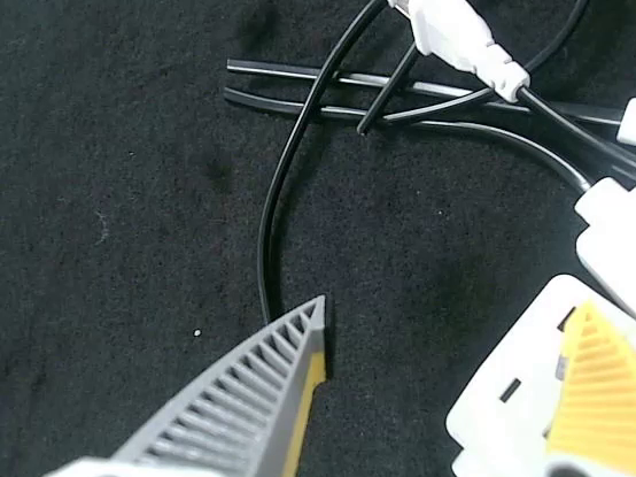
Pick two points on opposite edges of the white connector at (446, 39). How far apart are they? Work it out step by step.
Actual size ≈ 2.0 cm
Opposite edges: (427, 55), (478, 15)
Apparent size = √((478 − 427)² + (55 − 15)²) = 65 px
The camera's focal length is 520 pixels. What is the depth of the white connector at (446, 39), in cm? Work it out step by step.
Depth = focal length × actual size ÷ apparent size = 520 × 2.0 ÷ 65 = 16.0 cm
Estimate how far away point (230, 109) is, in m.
0.20
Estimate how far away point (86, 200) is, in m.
0.21
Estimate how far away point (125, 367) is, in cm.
19.5
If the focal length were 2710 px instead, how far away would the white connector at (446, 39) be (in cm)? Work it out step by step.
Depth = focal length × actual size ÷ apparent size = 2710 × 2.0 ÷ 65 = 83.4 cm
